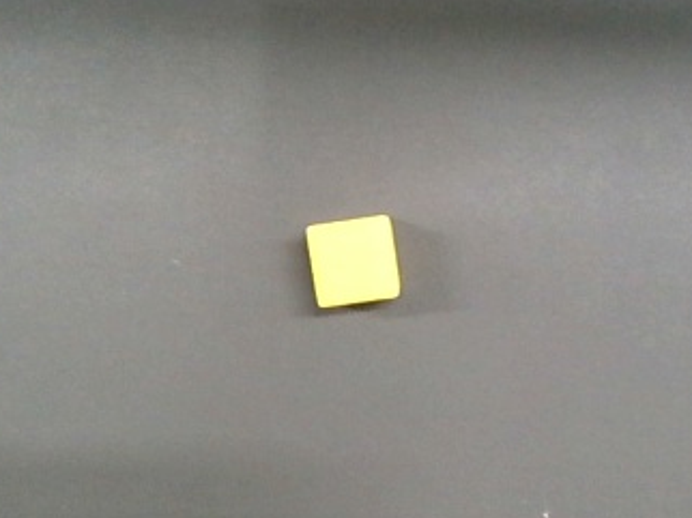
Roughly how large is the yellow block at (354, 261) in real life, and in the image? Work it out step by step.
Real span ≈ 5.2 cm
Edges: (312, 267), (397, 255)
Span in the image = √((397 − 312)² + (267 − 255)²) = 86 px
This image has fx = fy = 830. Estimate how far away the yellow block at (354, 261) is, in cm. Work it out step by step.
Distance = focal length × real span ÷ span in the image = 830 × 5.2 ÷ 86 = 50.2 cm
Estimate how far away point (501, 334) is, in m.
0.550
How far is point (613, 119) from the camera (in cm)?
53.5
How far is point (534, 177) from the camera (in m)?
0.540
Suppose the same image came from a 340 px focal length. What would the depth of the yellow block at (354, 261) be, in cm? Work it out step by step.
Distance = focal length × real span ÷ span in the image = 340 × 5.2 ÷ 86 = 20.6 cm
